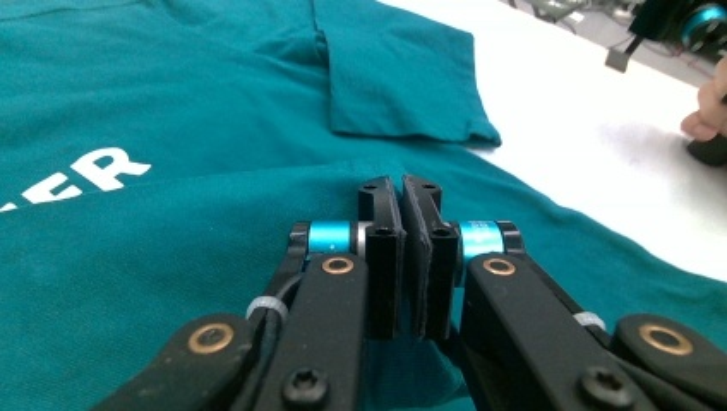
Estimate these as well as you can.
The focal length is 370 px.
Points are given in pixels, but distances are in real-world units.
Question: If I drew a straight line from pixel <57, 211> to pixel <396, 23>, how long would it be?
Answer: Roughly 24.2 centimetres in a straight line.

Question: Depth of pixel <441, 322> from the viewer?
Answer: Depth: 8.7 centimetres.

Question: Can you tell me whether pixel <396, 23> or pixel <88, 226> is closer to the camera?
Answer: Pixel <88, 226>, it seems.

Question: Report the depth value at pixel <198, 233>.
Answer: 13.4 centimetres, roughly.

